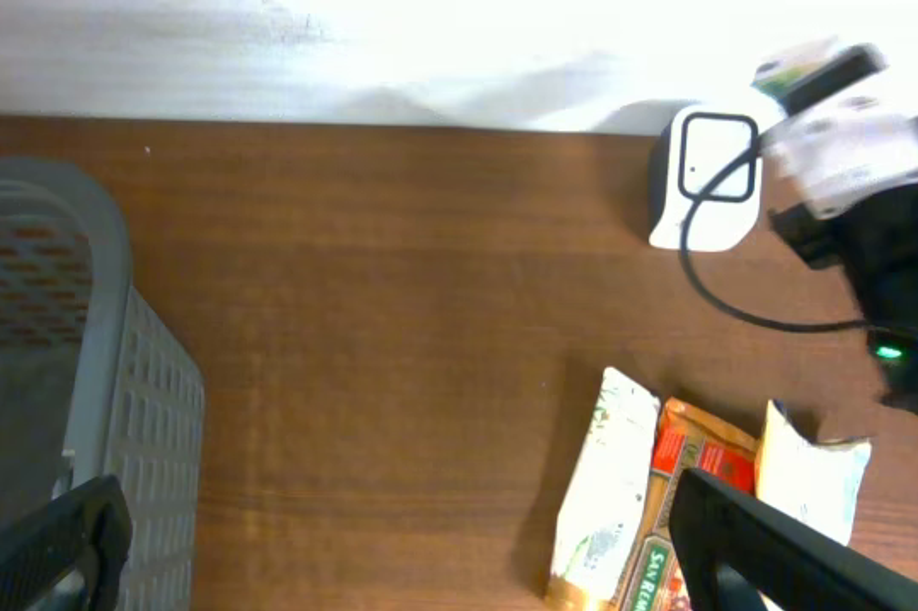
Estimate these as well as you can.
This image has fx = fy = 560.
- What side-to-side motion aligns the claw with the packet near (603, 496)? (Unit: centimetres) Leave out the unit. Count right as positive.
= +17.1
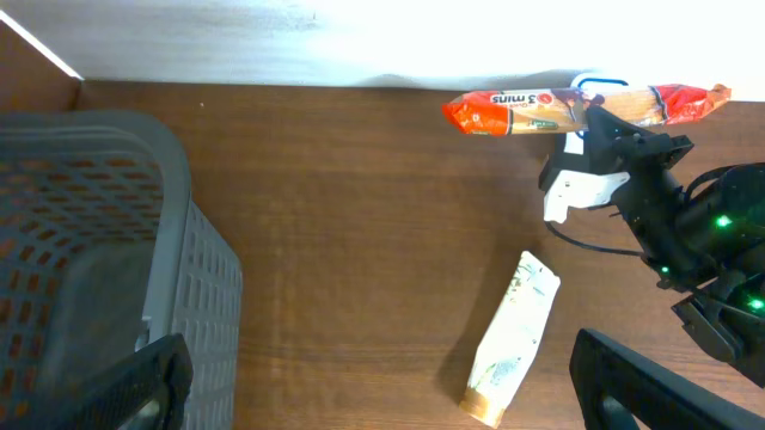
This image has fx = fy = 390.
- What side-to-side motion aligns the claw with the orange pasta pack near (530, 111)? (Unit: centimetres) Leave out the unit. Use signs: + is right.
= +17.2
